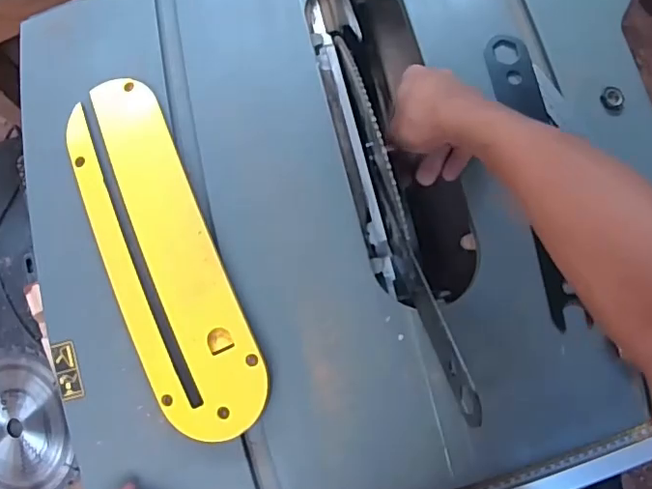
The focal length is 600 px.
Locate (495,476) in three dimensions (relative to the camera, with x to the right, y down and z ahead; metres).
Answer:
(0.148, 0.203, 0.481)

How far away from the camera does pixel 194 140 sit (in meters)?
0.529

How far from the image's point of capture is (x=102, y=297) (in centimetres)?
48.0

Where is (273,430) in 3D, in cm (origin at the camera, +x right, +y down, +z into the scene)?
(-4.5, 15.2, 47.2)

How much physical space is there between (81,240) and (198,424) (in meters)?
0.189

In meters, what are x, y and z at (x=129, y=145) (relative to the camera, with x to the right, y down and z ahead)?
(-0.175, -0.089, 0.507)

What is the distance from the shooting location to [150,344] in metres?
0.467

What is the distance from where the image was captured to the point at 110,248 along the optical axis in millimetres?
488

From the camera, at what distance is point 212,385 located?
1.519 ft

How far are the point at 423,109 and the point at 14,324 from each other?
0.702 m

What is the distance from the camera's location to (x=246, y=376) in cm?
46.3

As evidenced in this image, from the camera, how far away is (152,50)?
548 millimetres

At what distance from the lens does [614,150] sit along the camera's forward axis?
1.684ft

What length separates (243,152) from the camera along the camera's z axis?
1.721 feet
